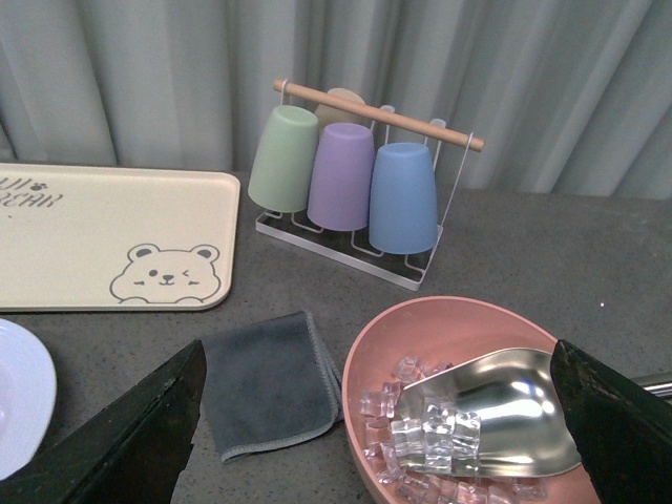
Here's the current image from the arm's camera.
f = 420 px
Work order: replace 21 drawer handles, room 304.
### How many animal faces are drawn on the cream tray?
One

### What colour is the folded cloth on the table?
Dark grey

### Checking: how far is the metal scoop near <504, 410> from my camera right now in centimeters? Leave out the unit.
30.9

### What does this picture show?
A gripper reaches over a dark tabletop towards a pink bowl holding clear cubes and a metal scoop, with a folded cloth, a cream tray and a rack of cups nearby.

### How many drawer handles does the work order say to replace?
The work order says to replace 21 drawer handles.

